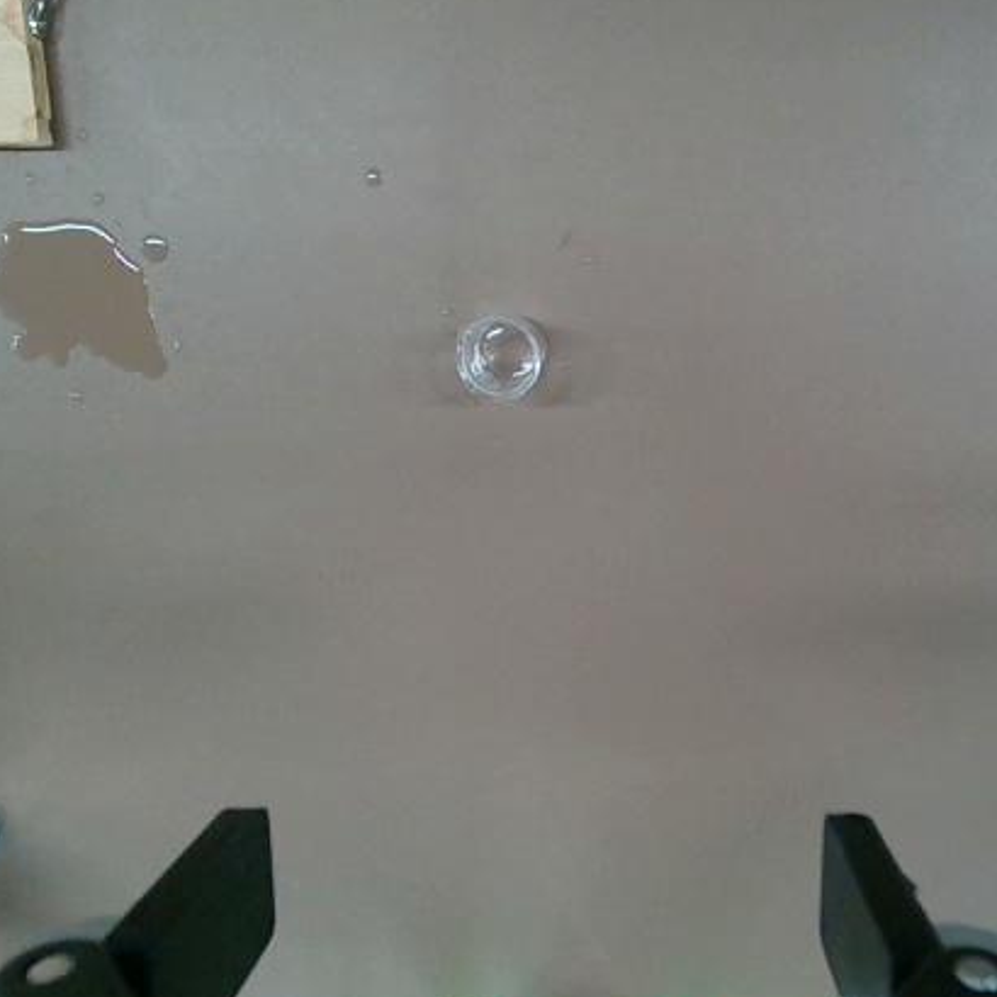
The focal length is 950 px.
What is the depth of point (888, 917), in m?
0.119
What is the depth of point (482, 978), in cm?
72.1
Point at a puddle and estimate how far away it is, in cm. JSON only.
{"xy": [62, 280], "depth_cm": 59.7}
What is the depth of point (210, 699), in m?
0.667
